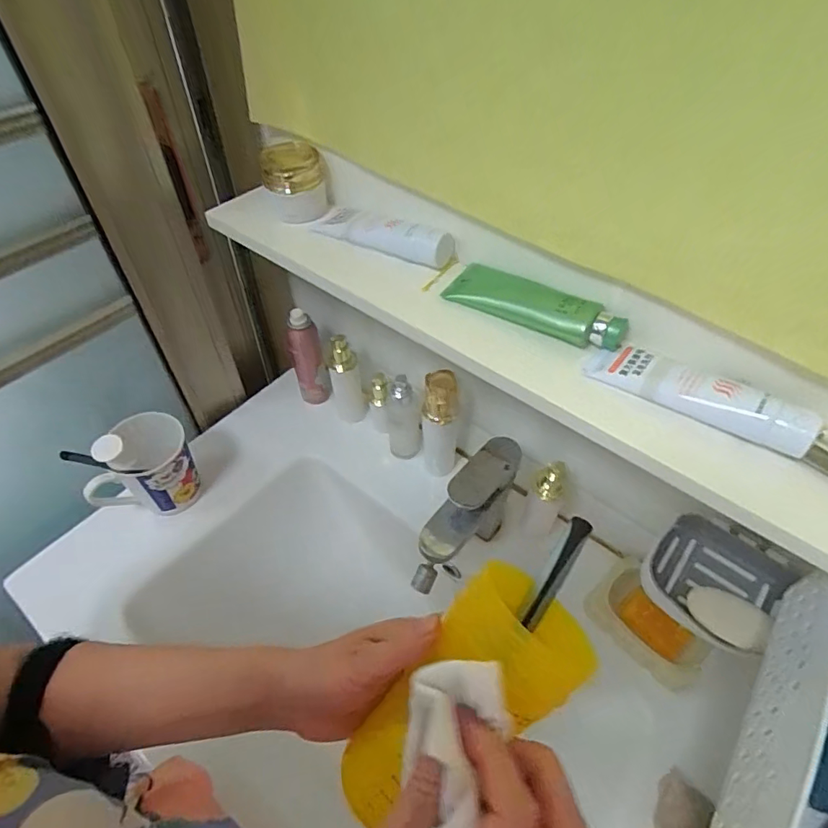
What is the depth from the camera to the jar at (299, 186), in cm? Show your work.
Edge pixels: (295, 139), (295, 224)
Physical size across the view ≈ 8.9 cm
Size in pixels = 224 - 139 = 85 px
Focal length ≈ 500 px
Depth = focal length * physical size / size in pixels = 500 * 8.9 / 85 = 52.4 cm
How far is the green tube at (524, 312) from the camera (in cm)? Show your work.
Edge pixels: (454, 279), (626, 338)
Physical size across the view ≈ 15.6 cm
Size in pixels = sqrt((626 - 454)^2 + (338 - 279)^2) = 182 px
Depth = focal length * physical size / size in pixels = 500 * 15.6 / 182 = 42.9 cm
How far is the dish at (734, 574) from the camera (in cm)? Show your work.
Edge pixels: (644, 559), (768, 632)
Physical size across the view ≈ 14.3 cm
Size in pixels = sqrt((768 - 644)^2 + (632 - 559)^2) = 144 px
Depth = focal length * physical size / size in pixels = 500 * 14.3 / 144 = 49.7 cm
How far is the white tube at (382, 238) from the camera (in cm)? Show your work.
Edge pixels: (323, 217), (453, 258)
Physical size across the view ≈ 13.4 cm
Size in pixels = sqrt((453 - 323)^2 + (258 - 217)^2) = 136 px
Depth = focal length * physical size / size in pixels = 500 * 13.4 / 136 = 49.3 cm
